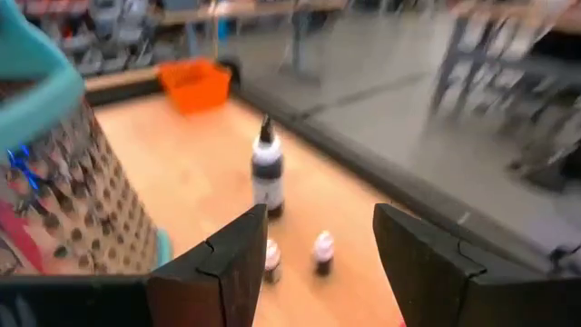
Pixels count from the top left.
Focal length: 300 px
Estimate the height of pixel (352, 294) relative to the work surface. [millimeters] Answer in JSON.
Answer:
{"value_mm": 0}
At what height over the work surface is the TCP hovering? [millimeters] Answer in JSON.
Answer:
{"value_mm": 164}
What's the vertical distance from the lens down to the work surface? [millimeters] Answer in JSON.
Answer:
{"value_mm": 241}
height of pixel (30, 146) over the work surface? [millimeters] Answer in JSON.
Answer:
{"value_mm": 161}
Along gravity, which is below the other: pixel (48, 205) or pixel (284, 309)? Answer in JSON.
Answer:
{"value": "pixel (284, 309)"}
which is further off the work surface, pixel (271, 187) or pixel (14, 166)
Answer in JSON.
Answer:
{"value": "pixel (14, 166)"}
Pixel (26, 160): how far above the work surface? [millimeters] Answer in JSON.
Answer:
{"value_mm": 156}
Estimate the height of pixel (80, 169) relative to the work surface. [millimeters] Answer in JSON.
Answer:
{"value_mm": 133}
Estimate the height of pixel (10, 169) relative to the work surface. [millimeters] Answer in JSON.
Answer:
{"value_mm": 156}
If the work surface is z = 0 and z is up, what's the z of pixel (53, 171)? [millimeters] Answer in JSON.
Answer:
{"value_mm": 143}
